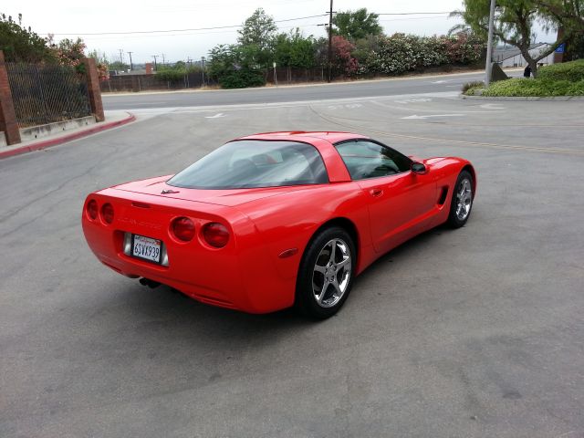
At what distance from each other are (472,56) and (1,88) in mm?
49754

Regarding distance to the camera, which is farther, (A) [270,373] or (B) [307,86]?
(B) [307,86]

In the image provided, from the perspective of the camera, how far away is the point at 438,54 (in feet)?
173

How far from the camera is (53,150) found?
1409cm

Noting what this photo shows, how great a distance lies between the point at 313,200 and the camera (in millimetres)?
3607

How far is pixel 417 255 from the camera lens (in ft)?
16.4

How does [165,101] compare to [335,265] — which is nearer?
[335,265]

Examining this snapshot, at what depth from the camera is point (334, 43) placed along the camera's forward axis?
170ft

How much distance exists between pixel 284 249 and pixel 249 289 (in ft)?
1.17

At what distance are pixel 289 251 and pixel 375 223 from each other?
1154 mm

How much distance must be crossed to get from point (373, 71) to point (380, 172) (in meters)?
50.8

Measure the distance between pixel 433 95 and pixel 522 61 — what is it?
38188mm

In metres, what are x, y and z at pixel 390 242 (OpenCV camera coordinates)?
(0.88, 0.21, 4.47)

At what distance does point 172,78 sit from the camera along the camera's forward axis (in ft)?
178

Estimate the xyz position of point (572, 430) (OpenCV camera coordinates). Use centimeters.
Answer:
(141, 106, 249)

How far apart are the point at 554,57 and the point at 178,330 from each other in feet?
133

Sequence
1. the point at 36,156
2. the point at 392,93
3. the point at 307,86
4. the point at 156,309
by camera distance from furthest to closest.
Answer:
1. the point at 307,86
2. the point at 392,93
3. the point at 36,156
4. the point at 156,309

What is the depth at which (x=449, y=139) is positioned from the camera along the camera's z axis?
497 inches

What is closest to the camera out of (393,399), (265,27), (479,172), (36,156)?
(393,399)

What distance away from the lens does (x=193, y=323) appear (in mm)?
3771

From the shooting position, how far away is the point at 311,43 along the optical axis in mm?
52750

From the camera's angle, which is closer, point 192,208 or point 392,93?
point 192,208

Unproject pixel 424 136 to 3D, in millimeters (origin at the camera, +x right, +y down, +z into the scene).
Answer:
(3562, -2215, 13312)
